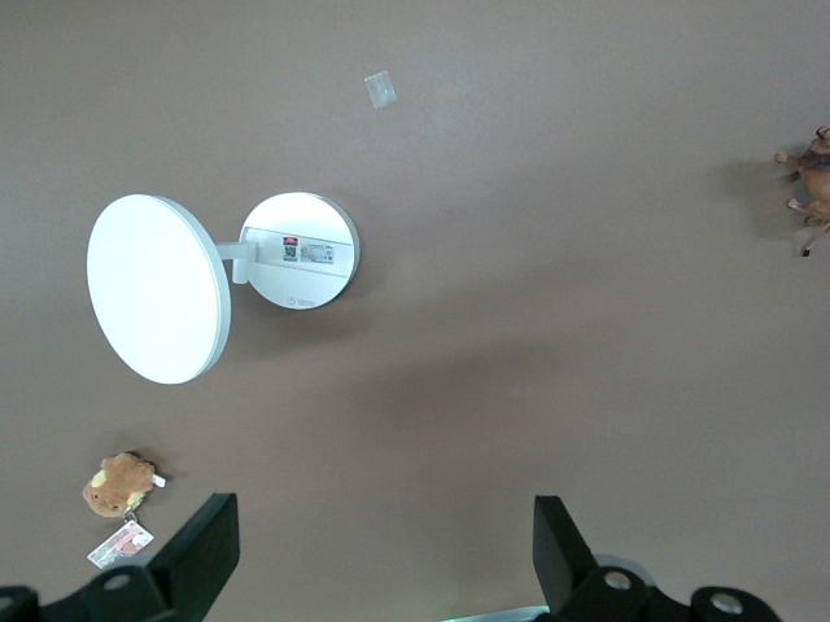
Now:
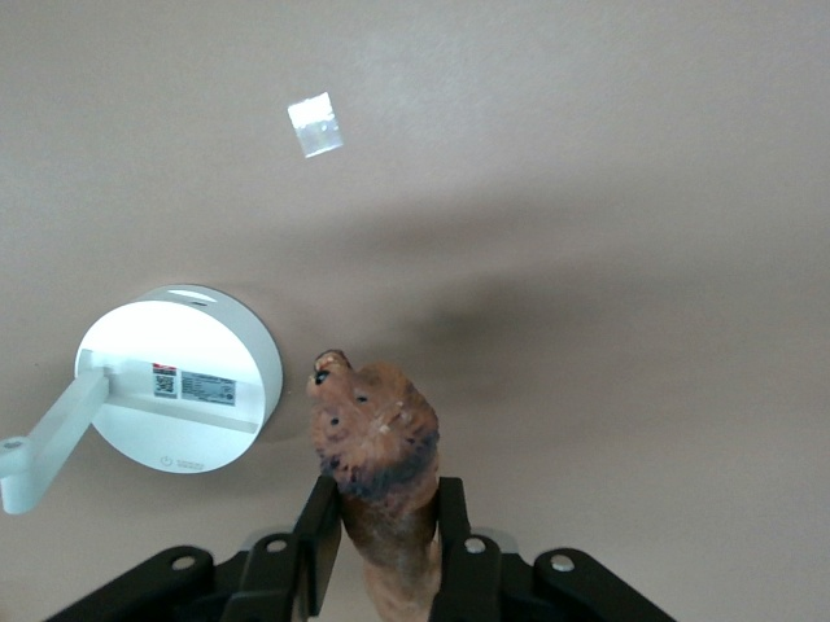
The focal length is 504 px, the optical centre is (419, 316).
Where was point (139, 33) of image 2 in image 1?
[281, 42]
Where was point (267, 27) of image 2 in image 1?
[353, 35]
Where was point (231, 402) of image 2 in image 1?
[331, 261]
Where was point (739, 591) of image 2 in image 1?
[671, 397]
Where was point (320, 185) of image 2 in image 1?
[384, 125]
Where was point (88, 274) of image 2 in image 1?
[240, 188]
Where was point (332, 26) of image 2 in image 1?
[390, 32]
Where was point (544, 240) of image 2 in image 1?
[518, 152]
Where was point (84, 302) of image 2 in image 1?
[236, 208]
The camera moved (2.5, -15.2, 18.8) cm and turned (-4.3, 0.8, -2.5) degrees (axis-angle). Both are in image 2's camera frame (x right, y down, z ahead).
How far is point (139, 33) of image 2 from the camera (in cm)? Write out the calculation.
In image 1: (281, 42)
Lens distortion: small
With the camera's turn undone = (281, 42) rotated by (4.3, -0.8, 2.5) degrees = (280, -17)
Disparity in x = 280 - 139 = 141 px
Pixels from centre = 280 - 419 = -139 px
Depth = (focal length * move right - pixels from centre * move ahead) / disparity = (504 * 2.5 - (-139) * 18.8) / 141 = (1260 - (-2613.2)) / 141 = 3873.2 / 141 = 27.5 cm
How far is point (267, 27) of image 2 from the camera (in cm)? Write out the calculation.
In image 1: (353, 35)
Lens distortion: small
With the camera's turn undone = (353, 35) rotated by (4.3, -0.8, 2.5) degrees = (356, -20)
Disparity in x = 356 - 267 = 89 px
Pixels from centre = 356 - 419 = -63 px
Depth = (focal length * move right - pixels from centre * move ahead) / disparity = (504 * 2.5 - (-63) * 18.8) / 89 = (1260 - (-1184.4)) / 89 = 2444.4 / 89 = 27.5 cm
